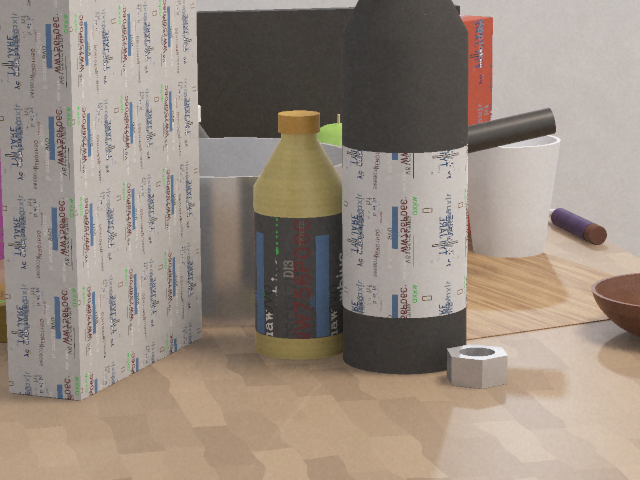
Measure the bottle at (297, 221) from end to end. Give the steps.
True size ≈ 17.6 cm
Edges: (296, 111), (299, 358)
Size in pixels = √((299 - 296)² + (358 - 111)²) = 247 px
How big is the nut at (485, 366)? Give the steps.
True size ≈ 4.1 cm
Edges: (447, 366), (507, 366)
Size in pixels = 507 - 447 = 60 px
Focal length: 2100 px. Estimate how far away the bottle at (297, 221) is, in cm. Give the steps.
Distance from the camera = focal length · true size / size in pixels = 2100 · 17.6 / 247 = 149.6 cm
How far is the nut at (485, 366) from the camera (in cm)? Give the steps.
Distance from the camera = focal length · true size / size in pixels = 2100 · 4.1 / 60 = 143.5 cm
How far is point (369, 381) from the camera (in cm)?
144.4
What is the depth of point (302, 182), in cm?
147.9
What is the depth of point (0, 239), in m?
1.85
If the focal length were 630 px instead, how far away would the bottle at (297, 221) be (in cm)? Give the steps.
Distance from the camera = focal length · true size / size in pixels = 630 · 17.6 / 247 = 44.9 cm
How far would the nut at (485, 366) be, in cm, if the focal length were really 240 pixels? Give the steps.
Distance from the camera = focal length · true size / size in pixels = 240 · 4.1 / 60 = 16.4 cm
